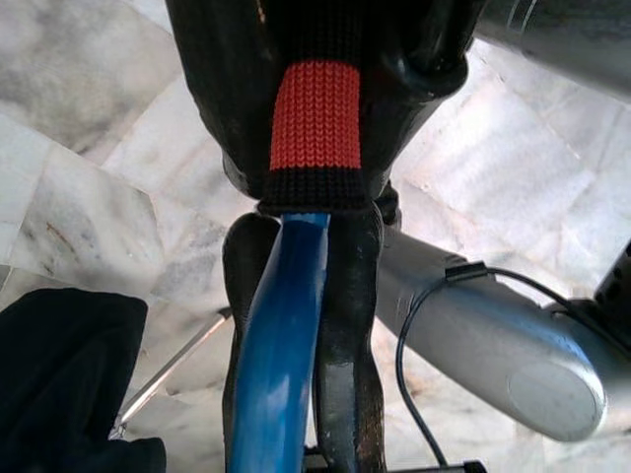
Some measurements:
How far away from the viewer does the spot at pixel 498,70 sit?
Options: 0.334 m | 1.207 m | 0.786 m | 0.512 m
0.786 m

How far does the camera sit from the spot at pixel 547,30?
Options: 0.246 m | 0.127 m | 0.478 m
0.246 m

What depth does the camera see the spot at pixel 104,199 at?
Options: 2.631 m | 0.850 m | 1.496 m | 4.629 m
0.850 m

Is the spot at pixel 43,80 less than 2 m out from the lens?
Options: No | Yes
Yes

